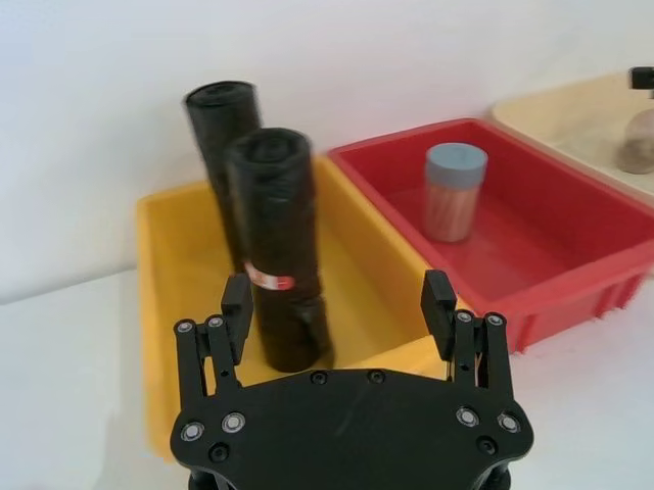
From where the picture was taken, pixel 36,186 is about 31.9 centimetres away.
Relative to the camera, the white wall located at 93,123 sits at a depth of 30.8 centimetres.
From the white wall located at 93,123 to the red bin located at 582,287 it is 36.2 centimetres.
From the lens, the red bin located at 582,287 is about 24.0 centimetres away.
A string stretched from pixel 302,21 to pixel 88,167 would measure 21.5 centimetres.
